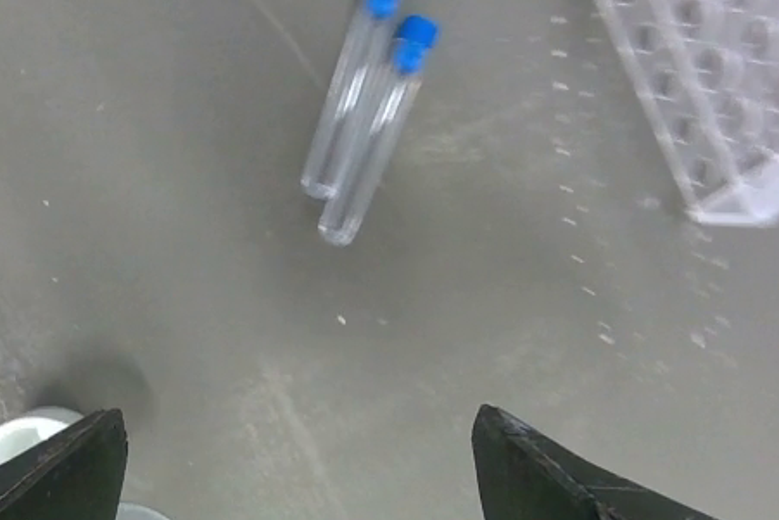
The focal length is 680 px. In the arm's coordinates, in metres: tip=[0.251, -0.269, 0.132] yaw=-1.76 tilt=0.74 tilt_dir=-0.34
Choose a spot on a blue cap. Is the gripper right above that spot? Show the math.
Blue cap: pixel (418, 31)
Where the gripper would land: (259, 347)
Offset right in the image ≈ 0.057 m
Offset up in the image ≈ 0.114 m
Image right, in the arm's axes = (cos(yaw), sin(yaw)) = (cos(-1.76), sin(-1.76)) = (-0.188, -0.982)
Image up, in the arm's axes = (-sin(yaw), cos(yaw)) = (0.982, -0.188)
Move = offset right × image right + offset up × image up = 0.057 × (-0.188, -0.982) + 0.114 × (0.982, -0.188) = (0.101, -0.077) m
Goal = tip + move = (0.251, -0.269) + (0.101, -0.077) = (0.352, -0.346) m
Distance to move = √(0.101² + (-0.077)²) = 0.127 m
Lined up (within 0.02 m)? 0.127 ≥ 0.02, so no
